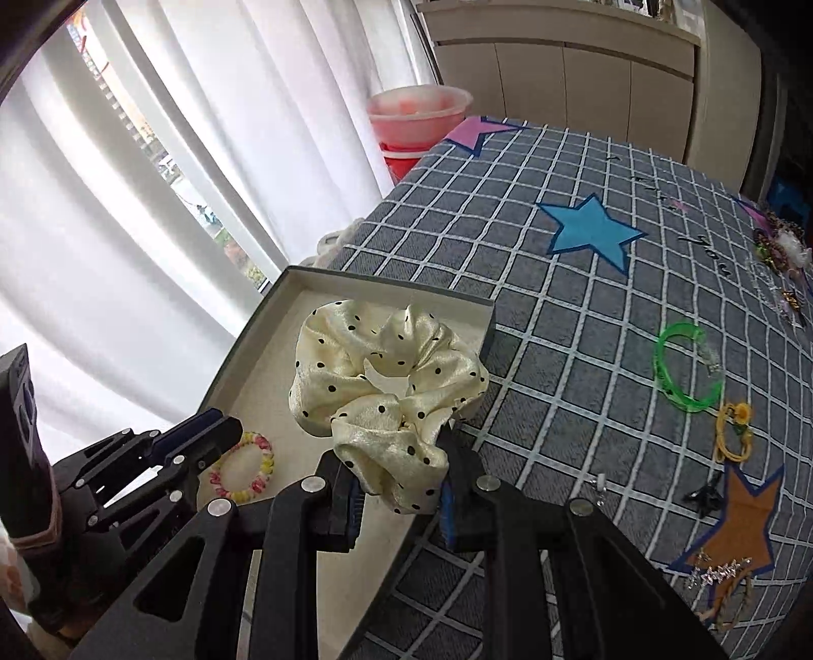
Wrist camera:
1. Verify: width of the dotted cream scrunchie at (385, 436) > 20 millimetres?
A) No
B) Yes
B
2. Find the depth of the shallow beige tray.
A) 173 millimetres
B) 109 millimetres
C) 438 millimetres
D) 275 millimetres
D
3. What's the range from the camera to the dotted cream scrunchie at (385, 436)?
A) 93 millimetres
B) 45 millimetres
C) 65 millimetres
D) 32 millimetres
A
